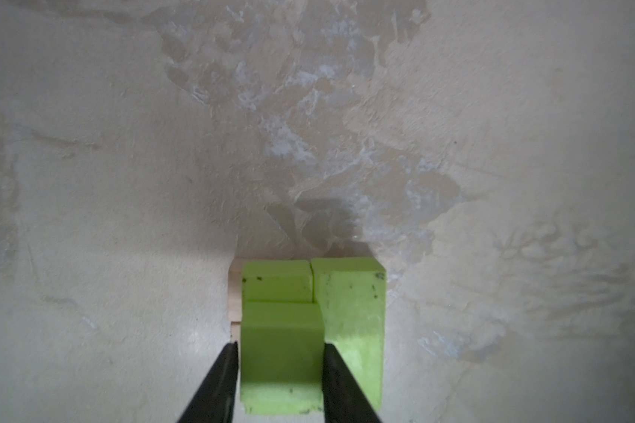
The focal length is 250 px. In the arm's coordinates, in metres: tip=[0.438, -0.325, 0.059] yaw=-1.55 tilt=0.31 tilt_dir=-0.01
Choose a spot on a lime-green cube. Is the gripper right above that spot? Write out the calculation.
Lime-green cube: pixel (281, 363)
Spot straight below the gripper: (278, 336)
Offset right in the image ≈ 0.002 m
Offset up in the image ≈ -0.006 m
Image right, in the arm's axes = (cos(yaw), sin(yaw)) = (cos(-1.55), sin(-1.55)) = (0.021, -1.000)
Image up, in the arm's axes = (-sin(yaw), cos(yaw)) = (1.000, 0.021)
Move = offset right × image right + offset up × image up = 0.002 × (0.021, -1.000) + (-0.006) × (1.000, 0.021) = (-0.006, -0.002) m
New position = tip + move = (0.438, -0.325) + (-0.006, -0.002) = (0.432, -0.327) m
Length of the move = √((-0.006)² + (-0.002)²) = 0.006 m
Lined up (within 0.02 m)? 0.006 < 0.02, so yes
